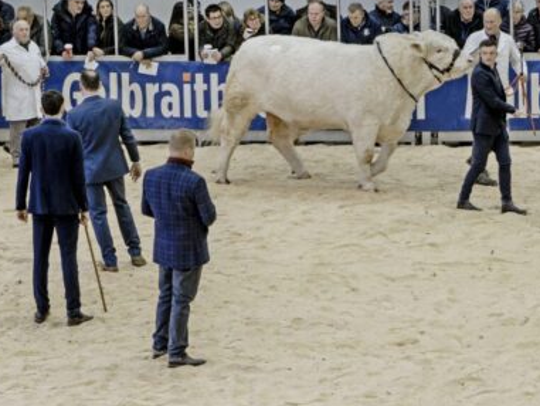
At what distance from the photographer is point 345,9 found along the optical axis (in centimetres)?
2389

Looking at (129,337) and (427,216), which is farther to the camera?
(427,216)

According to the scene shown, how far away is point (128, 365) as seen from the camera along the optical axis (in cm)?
1299

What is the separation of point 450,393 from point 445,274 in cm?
272

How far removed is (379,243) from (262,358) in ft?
9.78

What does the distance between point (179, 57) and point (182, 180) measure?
835cm

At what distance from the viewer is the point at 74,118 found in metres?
14.8

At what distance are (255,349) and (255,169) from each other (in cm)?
595

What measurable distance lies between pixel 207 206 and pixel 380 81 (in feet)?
17.6

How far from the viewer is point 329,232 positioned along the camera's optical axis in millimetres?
16151

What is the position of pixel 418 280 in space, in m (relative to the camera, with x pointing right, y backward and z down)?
(1.24, -14.85, 0.65)

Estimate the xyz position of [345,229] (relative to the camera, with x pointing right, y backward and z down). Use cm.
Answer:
(69, -1622, 24)

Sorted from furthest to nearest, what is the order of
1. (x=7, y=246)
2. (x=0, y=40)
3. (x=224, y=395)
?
(x=0, y=40) > (x=7, y=246) > (x=224, y=395)

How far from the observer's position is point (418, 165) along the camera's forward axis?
63.5 ft

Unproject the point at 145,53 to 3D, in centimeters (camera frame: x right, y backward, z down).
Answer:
(-143, -2039, -172)

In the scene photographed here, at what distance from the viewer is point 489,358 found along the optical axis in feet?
43.0

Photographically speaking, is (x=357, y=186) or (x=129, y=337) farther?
(x=357, y=186)

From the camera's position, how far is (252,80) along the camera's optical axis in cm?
1791

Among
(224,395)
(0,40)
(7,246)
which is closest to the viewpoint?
(224,395)

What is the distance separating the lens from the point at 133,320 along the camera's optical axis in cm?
1400

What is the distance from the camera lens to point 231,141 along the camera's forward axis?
18.2 metres

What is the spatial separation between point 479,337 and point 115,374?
9.28 ft

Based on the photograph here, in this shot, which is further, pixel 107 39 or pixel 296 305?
pixel 107 39
